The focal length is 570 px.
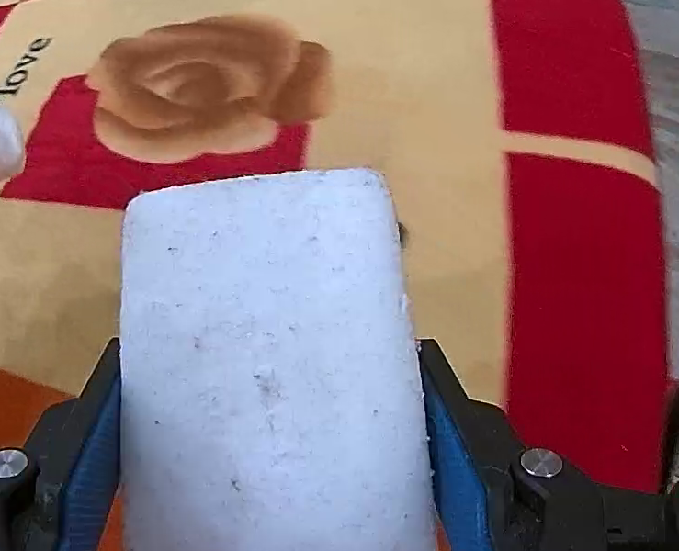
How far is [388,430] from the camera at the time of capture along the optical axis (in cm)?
9.2

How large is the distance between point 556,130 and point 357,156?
0.278 ft

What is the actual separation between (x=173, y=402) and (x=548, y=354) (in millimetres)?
131

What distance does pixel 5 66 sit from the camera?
1.001 feet

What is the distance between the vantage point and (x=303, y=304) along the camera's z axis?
9.8 cm

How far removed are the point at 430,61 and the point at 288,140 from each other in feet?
0.255

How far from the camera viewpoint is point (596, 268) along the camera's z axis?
0.627ft

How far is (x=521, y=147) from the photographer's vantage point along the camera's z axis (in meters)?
0.218

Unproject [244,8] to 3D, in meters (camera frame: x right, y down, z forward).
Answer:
(-0.050, -0.148, 0.288)

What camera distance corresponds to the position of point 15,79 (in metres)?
0.296

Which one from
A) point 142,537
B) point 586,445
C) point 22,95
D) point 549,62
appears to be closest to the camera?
point 142,537

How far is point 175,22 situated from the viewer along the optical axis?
0.958 feet

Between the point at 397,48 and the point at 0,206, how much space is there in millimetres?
211

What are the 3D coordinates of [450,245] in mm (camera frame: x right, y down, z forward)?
(40, -10, 203)

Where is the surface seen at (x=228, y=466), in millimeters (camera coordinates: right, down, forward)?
(-18, 32, 89)

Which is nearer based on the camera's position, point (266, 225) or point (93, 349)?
point (266, 225)

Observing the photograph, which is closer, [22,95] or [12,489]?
[12,489]

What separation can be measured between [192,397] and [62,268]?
0.522ft

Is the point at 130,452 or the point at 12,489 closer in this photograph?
the point at 12,489

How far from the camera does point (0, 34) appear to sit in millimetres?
327

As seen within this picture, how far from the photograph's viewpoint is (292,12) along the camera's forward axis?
0.917 ft

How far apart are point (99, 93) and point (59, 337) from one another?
14.2 cm

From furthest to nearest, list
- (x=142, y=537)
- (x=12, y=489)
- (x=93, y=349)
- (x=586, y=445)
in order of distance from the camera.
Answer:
(x=93, y=349), (x=586, y=445), (x=142, y=537), (x=12, y=489)
